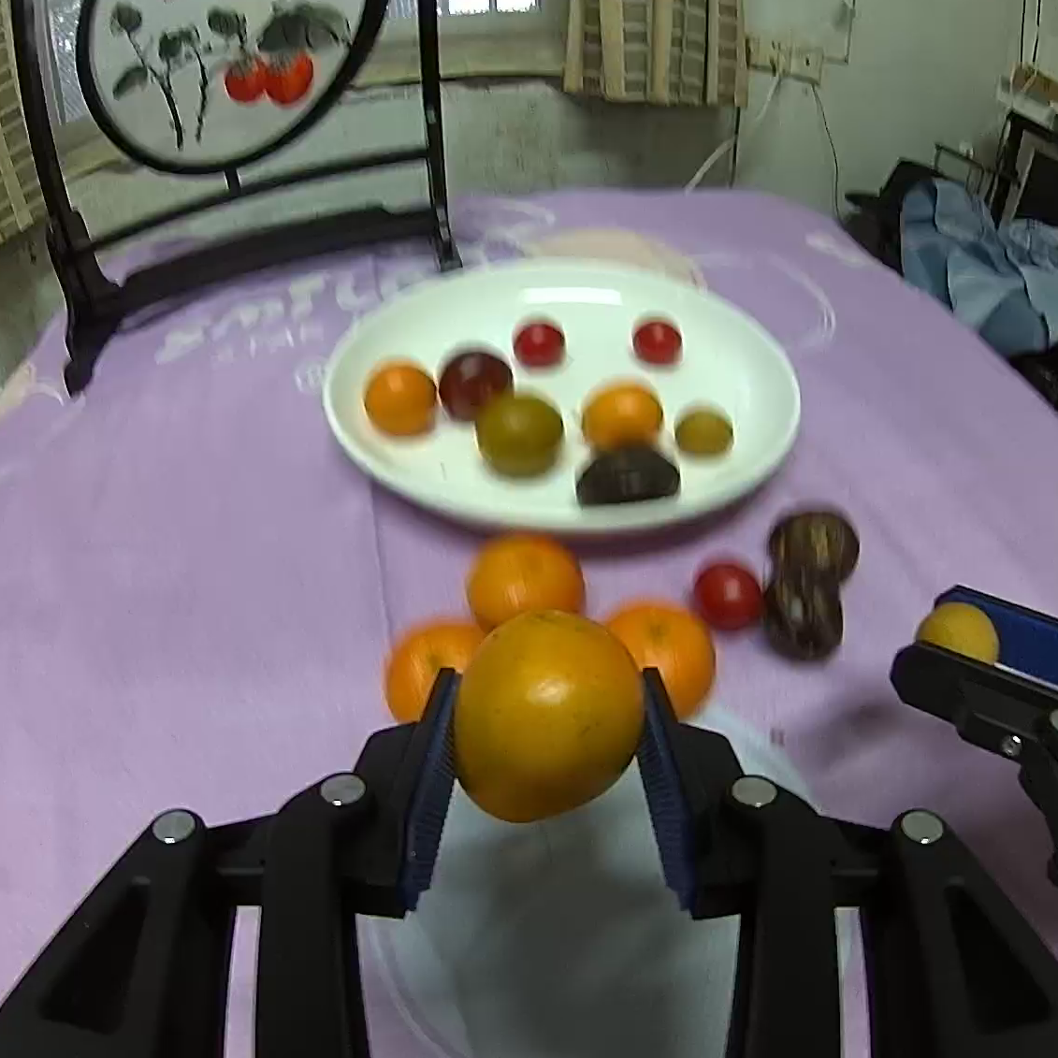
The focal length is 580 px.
[request] Which sits closer to the frame's left border: the orange at x=547, y=717 or the red tomato at x=730, y=598?
[reply] the orange
[request] If I tell you to grab whichever is farther left in the image, which do you take, the red tomato at x=730, y=598 or the orange at x=547, y=717?
[reply] the orange
[request] If two balls were rolled at equal speed straight from the camera, one to the orange at x=547, y=717 and one to the red tomato at x=730, y=598, which object would be hit first, the red tomato at x=730, y=598 or the orange at x=547, y=717?
[reply] the orange
